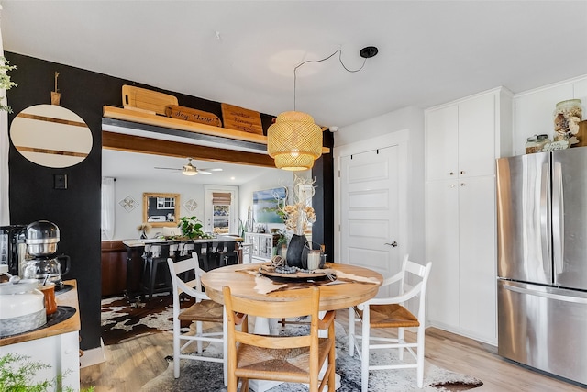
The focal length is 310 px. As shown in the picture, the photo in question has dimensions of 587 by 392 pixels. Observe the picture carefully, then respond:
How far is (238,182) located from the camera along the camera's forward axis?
954cm

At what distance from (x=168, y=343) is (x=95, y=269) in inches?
36.8

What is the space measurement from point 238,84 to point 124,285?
11.0ft

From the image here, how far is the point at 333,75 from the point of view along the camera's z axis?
2.62 m

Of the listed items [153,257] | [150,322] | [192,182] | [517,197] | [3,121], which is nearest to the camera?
[3,121]

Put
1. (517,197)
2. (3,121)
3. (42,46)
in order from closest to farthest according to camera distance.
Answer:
(3,121), (42,46), (517,197)

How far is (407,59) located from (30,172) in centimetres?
296

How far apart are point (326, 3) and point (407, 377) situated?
8.43 ft

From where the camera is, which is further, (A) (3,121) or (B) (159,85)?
(B) (159,85)

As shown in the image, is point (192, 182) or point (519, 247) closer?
point (519, 247)

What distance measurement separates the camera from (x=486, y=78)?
2.70 meters

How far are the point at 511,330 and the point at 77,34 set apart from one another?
3.93 meters

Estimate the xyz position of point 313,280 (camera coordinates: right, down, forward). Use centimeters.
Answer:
(13, 56, 207)

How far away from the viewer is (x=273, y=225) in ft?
27.1

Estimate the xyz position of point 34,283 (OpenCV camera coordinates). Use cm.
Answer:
(-98, 33, 117)

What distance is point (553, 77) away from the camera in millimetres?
2686

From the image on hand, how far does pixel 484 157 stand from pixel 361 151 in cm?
136

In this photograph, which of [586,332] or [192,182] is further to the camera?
[192,182]

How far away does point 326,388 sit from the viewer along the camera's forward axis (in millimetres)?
2105

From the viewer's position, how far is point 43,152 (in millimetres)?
2348

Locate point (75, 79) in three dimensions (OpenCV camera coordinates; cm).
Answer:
(-176, -94, 251)

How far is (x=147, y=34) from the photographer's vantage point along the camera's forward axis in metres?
2.04

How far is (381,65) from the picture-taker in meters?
2.45
